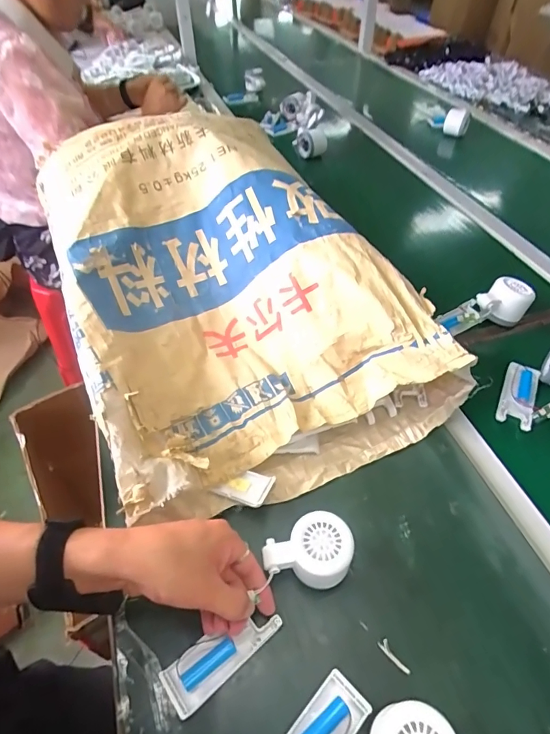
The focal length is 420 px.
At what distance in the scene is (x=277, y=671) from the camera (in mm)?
365

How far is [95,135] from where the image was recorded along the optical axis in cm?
72.4

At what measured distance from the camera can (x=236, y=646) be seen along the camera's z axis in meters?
0.37

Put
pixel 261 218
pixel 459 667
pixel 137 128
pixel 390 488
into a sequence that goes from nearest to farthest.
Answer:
1. pixel 459 667
2. pixel 390 488
3. pixel 261 218
4. pixel 137 128

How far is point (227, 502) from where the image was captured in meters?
0.45

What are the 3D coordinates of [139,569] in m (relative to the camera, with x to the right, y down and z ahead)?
(-0.103, 0.154, 0.321)

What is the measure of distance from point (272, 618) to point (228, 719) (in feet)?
0.26

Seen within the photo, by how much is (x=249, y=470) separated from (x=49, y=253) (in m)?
0.96

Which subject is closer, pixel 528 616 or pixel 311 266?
pixel 528 616

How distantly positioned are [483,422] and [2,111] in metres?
1.10

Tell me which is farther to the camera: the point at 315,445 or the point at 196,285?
the point at 196,285

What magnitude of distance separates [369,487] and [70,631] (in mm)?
448

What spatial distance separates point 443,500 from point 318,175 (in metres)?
1.01

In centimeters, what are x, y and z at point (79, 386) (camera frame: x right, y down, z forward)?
(-39.9, 3.9, 86.2)

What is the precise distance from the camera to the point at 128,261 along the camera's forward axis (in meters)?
0.58

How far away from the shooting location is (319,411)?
50.6cm

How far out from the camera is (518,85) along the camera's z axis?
138.7cm

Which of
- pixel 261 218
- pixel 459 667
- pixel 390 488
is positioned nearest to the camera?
pixel 459 667

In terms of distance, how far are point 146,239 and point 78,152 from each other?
26.5cm

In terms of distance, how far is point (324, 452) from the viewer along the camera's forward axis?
504 mm

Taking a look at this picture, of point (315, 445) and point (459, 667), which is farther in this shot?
point (315, 445)

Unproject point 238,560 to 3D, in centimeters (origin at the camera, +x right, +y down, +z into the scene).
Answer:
(-3.2, 17.0, 37.2)

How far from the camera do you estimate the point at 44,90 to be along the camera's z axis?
91.6 cm
